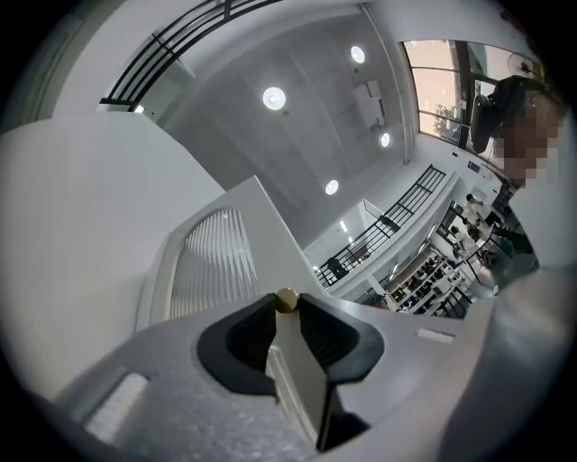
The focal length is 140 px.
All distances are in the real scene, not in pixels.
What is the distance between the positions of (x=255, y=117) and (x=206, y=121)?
4.429 feet

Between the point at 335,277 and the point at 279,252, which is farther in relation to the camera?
the point at 335,277

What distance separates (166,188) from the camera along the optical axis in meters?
0.74

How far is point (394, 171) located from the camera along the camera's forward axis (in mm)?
4893

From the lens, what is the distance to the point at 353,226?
6123 mm

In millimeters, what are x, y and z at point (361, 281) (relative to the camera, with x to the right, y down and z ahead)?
(2339, 1625, 3788)

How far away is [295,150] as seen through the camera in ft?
13.42

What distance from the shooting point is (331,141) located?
4.12m

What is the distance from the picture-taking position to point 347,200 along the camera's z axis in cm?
586.8

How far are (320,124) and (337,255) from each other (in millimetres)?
4677

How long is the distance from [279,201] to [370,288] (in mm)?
4545

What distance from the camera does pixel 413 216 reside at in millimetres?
3474

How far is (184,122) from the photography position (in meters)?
2.37

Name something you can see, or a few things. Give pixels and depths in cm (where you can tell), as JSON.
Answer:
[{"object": "small round brass knob", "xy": [286, 299], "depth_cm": 10.4}, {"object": "ribbed panel", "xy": [212, 272]}]

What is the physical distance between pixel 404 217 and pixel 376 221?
1.04 metres

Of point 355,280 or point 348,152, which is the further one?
point 348,152

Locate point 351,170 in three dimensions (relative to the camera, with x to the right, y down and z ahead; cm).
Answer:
(261.6, -240.4, 500.3)

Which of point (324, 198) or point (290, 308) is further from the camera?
point (324, 198)
